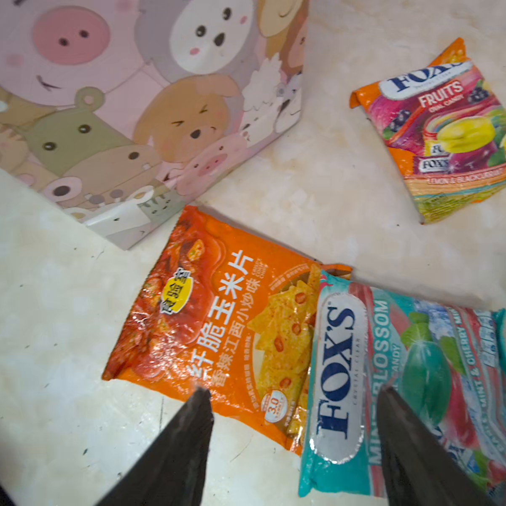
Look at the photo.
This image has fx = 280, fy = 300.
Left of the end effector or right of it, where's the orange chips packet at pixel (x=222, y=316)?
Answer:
Left.
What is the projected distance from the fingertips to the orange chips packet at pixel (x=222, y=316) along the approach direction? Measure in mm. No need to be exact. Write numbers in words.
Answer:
One hundred four millimetres.
